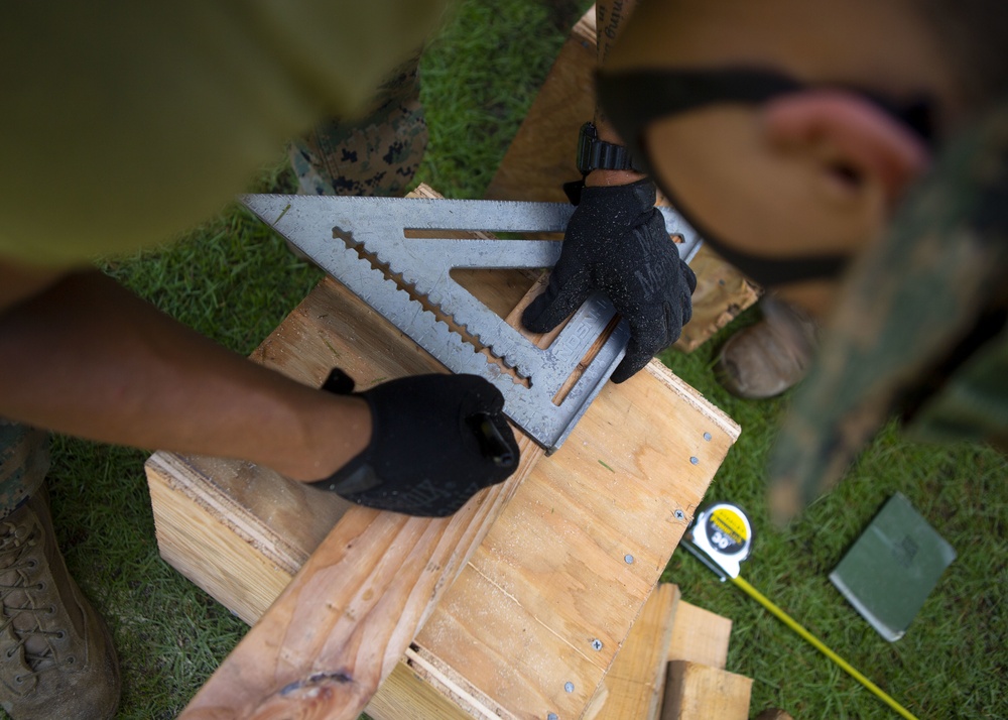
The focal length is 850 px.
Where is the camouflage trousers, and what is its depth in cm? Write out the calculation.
Location: (367, 144)
Opposite edges: (300, 192), (421, 105)
Apparent span = √((421 − 300)² + (192 − 105)²) = 149 px
Physical span ≈ 15.3 cm
Depth = focal length × physical span ÷ apparent span = 850 × 15.3 ÷ 149 = 87.3 cm
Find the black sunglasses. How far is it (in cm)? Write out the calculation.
Location: (729, 88)
Opposite edges: (596, 76), (931, 145)
Apparent span = √((931 − 596)² + (145 − 76)²) = 342 px
Physical span ≈ 16.4 cm
Depth = focal length × physical span ÷ apparent span = 850 × 16.4 ÷ 342 = 40.8 cm
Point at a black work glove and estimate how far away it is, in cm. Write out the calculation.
Location: (426, 445)
Opposite edges: (311, 483), (509, 427)
Apparent span = √((509 − 311)² + (483 − 427)²) = 206 px
Physical span ≈ 13.8 cm
Depth = focal length × physical span ÷ apparent span = 850 × 13.8 ÷ 206 = 56.9 cm
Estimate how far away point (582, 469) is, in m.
0.73
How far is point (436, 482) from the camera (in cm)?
56.1
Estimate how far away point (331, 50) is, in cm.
39.3
